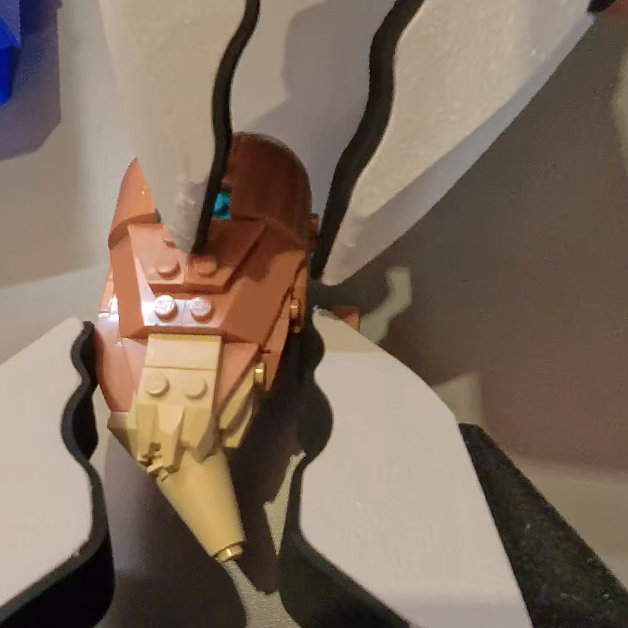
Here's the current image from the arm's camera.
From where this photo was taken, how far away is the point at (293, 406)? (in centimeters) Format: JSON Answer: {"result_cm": 16.2}
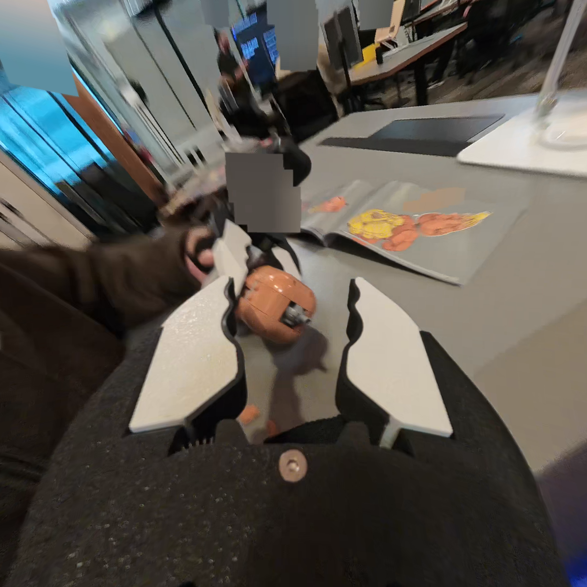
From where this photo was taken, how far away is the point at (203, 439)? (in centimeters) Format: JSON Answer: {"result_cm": 6.8}
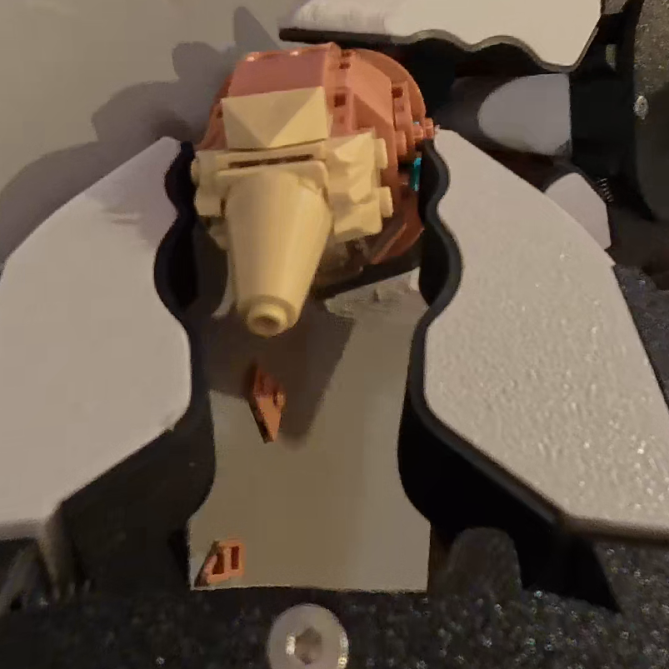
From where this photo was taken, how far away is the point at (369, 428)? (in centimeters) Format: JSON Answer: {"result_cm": 27.5}
